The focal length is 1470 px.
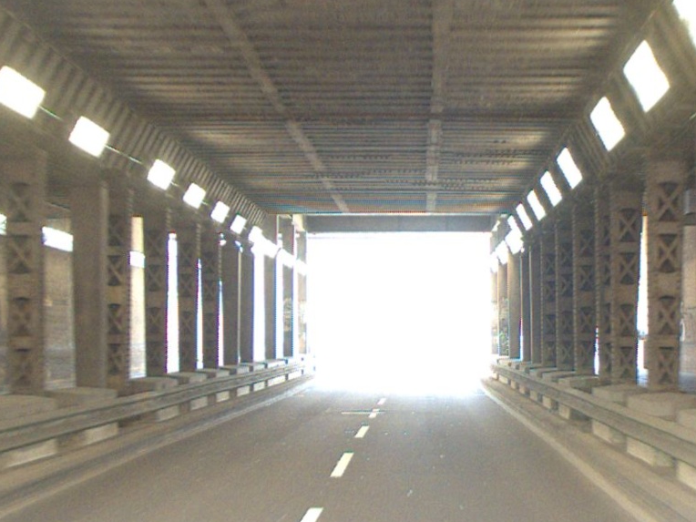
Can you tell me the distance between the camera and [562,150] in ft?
82.1

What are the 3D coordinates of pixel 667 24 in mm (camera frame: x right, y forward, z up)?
(3298, 15122, 2333)

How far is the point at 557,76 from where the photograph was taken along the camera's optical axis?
19190 millimetres

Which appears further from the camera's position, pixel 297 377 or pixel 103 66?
pixel 297 377

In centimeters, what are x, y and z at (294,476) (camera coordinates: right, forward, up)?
(-56, 1574, -220)

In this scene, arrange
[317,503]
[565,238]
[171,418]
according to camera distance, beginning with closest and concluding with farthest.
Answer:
[317,503], [171,418], [565,238]

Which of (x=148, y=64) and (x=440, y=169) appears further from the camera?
(x=440, y=169)

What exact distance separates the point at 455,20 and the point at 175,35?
10.5 ft

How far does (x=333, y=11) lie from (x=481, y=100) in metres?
6.08

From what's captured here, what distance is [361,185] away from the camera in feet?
109

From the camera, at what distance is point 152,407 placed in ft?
75.6

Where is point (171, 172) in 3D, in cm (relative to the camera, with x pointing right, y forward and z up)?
(-305, 2593, 145)

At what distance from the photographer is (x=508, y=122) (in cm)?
2327

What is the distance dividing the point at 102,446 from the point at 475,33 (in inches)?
275

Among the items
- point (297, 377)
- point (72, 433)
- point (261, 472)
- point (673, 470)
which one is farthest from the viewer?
point (297, 377)

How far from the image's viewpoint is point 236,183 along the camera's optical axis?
32.9m

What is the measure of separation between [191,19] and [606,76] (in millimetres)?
5949

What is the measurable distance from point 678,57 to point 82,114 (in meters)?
7.99

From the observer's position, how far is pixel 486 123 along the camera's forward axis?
2344 cm

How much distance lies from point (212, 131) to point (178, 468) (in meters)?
8.41

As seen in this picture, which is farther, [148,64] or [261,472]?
[148,64]

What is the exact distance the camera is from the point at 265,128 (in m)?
24.3

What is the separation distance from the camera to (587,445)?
1819cm
